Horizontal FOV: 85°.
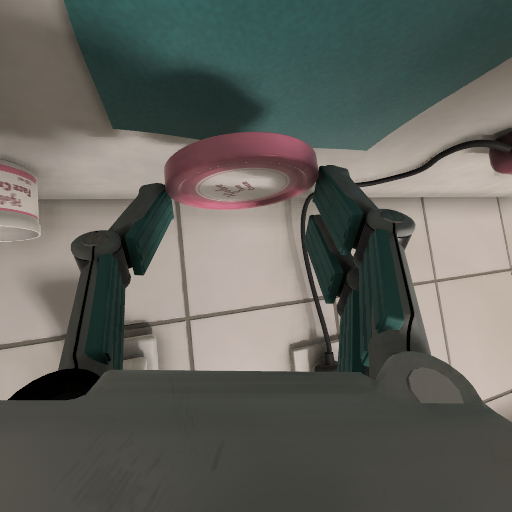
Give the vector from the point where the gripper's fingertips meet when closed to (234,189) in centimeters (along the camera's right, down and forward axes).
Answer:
(-0.4, -1.4, 0.3)

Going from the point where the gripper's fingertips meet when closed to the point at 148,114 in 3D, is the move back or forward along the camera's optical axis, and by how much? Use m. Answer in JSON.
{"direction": "forward", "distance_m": 0.028}

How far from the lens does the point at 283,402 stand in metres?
0.039

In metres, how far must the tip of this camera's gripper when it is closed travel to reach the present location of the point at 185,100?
0.077

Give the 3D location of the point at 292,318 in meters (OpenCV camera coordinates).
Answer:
(0.048, 0.082, 0.360)

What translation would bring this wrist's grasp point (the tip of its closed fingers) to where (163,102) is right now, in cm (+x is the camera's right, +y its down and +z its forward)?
(-4.3, -6.5, 2.0)

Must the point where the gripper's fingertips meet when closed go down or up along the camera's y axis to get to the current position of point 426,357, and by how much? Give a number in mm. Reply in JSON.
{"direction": "down", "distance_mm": 35}

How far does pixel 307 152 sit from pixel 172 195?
0.206ft

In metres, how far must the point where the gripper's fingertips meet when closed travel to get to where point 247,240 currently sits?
0.223

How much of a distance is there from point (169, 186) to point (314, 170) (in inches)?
2.40

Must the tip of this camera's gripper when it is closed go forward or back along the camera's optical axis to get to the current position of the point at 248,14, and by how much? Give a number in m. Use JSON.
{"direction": "back", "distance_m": 0.023}

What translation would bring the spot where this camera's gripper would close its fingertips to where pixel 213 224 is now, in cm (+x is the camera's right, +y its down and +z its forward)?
(-4.6, -2.2, 21.1)

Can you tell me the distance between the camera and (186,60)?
4.88 inches

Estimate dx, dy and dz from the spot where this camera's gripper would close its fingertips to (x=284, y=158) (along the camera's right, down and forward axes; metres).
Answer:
(0.017, -0.018, -0.029)

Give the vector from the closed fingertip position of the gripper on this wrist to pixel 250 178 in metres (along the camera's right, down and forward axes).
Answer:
(0.004, -0.016, -0.009)

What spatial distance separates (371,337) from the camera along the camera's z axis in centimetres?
6.1

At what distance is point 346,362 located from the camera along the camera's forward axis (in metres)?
0.080

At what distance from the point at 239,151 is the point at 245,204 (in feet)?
0.209

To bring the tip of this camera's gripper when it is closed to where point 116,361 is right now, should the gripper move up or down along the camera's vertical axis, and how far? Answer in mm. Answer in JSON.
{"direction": "down", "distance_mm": 43}

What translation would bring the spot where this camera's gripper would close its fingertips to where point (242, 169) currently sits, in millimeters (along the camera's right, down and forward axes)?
(1, -17, -20)
